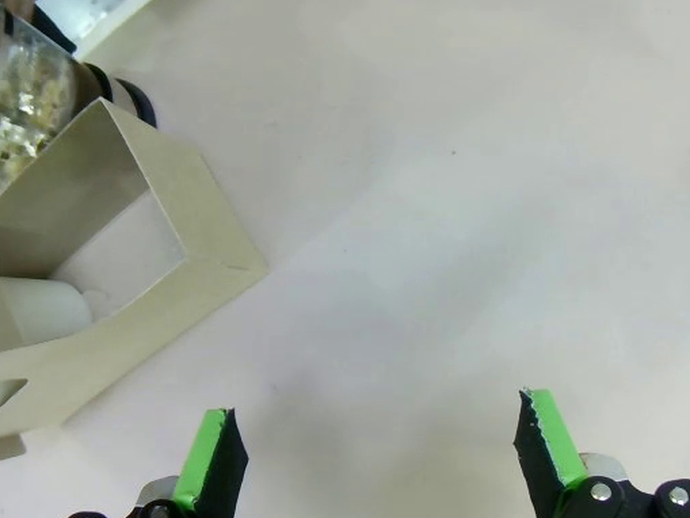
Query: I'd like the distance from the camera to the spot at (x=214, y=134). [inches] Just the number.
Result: 10.6
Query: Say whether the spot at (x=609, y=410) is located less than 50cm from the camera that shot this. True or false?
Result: True
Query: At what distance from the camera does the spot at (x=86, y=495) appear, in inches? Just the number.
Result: 10.2
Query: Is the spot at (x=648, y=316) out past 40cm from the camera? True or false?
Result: False
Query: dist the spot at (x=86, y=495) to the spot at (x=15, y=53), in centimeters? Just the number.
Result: 25.7
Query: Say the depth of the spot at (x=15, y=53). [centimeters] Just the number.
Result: 16.8
